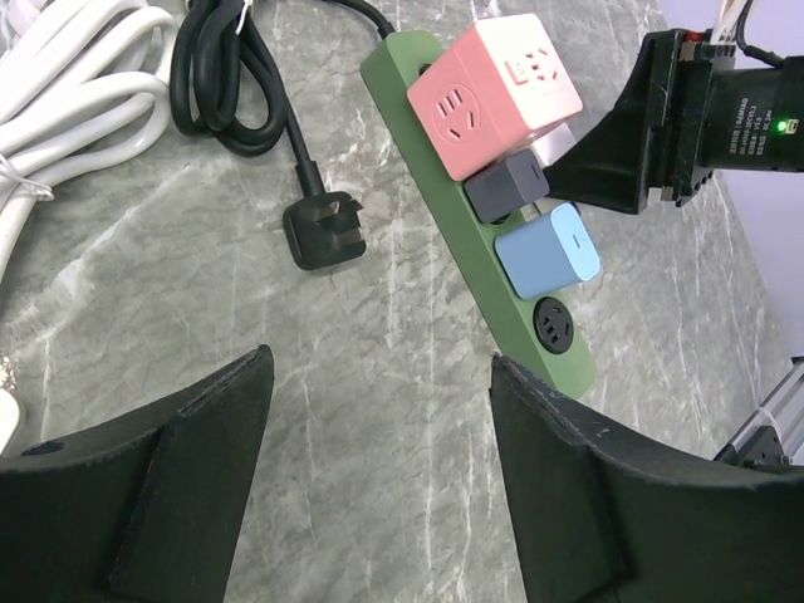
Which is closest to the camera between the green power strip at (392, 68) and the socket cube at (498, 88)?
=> the socket cube
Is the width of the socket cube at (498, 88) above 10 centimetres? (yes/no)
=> no
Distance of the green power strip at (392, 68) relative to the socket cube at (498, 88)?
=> 7.9 centimetres
